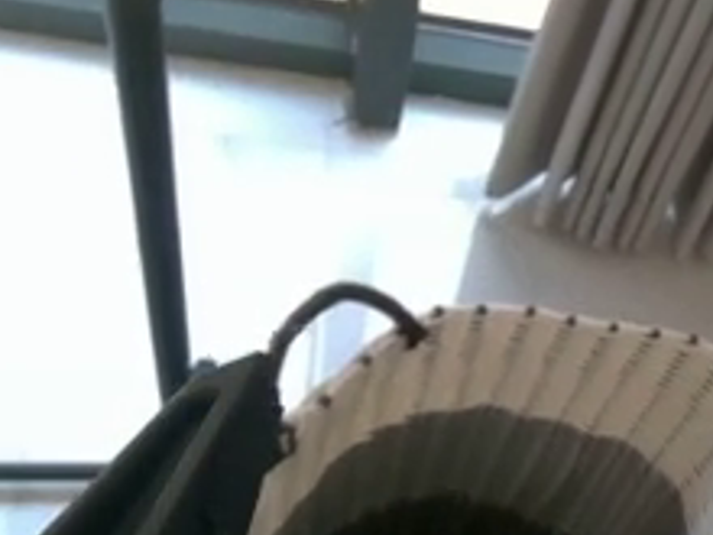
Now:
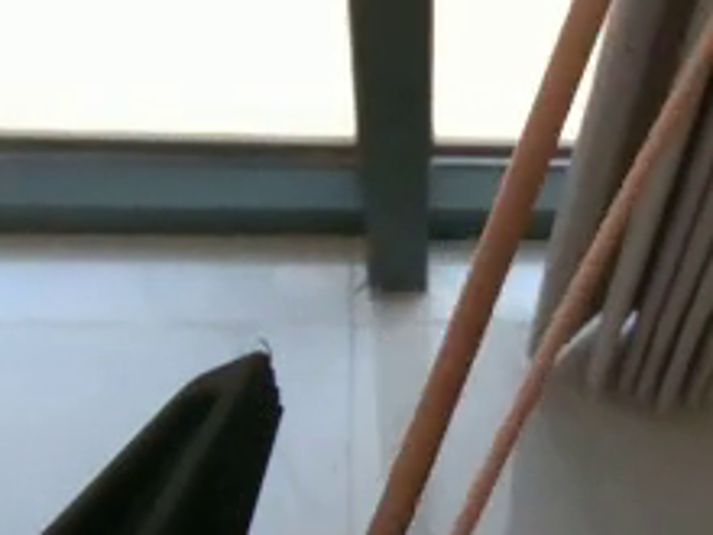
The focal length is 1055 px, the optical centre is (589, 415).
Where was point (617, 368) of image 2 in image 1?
[559, 211]
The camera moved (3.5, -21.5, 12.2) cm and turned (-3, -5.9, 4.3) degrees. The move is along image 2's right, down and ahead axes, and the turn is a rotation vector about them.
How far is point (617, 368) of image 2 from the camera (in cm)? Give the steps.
Match in image 1: (559, 211)
Lens distortion: small
With the camera's turn undone = (559, 211) rotated by (3, 5.9, -4.3) degrees = (650, 151)
Parallax in y = 151 - 368 = -217 px
Pixels from centre = 151 - 415 = -264 px
Depth = (focal length × move down - pixels from centre × move ahead) / parallax = (1055 × (-21.5) - (-264) × 12.2) / (-217) = (-22682.5 - (-3220.8)) / (-217) = -19461.7 / (-217) = 89.7 cm
